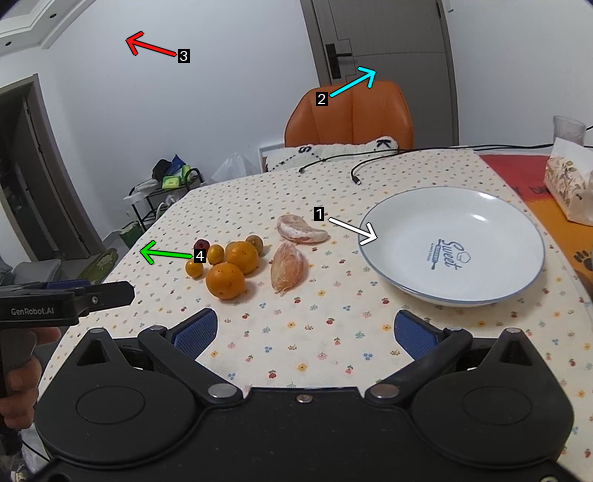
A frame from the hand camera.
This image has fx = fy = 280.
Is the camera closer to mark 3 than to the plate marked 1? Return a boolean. False
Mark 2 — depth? About 1.44 meters
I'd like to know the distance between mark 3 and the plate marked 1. About 2.33 meters
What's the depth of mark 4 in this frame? About 0.45 meters
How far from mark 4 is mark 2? About 1.63 meters
